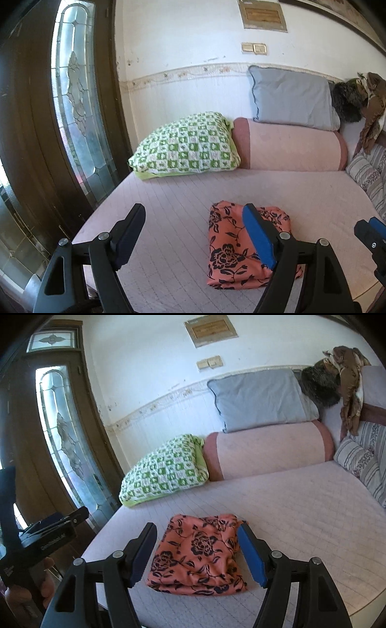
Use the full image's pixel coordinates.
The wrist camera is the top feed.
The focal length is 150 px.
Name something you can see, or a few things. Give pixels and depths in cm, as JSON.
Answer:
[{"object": "grey pillow", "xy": [292, 100], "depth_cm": 72.9}, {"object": "pink bolster", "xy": [289, 149], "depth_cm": 71.0}, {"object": "green checked pillow", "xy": [186, 146], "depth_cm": 69.5}, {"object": "pale pink bed", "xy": [169, 193], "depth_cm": 61.6}]

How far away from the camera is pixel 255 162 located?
77.1 cm

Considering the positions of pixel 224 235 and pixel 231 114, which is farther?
pixel 231 114

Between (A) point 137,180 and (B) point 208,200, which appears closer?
(B) point 208,200

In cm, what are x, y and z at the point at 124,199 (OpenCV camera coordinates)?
(-30.2, 18.5, 59.6)

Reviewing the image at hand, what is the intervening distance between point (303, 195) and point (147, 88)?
1225 mm

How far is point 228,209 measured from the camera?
1.394ft

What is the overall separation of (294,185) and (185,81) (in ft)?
3.10

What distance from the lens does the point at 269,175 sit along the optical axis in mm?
677

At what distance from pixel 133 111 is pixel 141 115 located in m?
0.09

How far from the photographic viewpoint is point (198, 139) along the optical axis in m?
0.71

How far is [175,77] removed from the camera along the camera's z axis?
3.284 feet

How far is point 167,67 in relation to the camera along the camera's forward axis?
979 millimetres

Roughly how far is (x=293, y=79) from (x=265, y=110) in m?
0.30

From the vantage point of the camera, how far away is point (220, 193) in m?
0.59

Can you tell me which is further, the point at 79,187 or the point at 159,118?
the point at 159,118

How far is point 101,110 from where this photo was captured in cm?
91.0

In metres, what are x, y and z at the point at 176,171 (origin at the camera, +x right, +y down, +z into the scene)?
(-0.075, 0.069, 0.692)
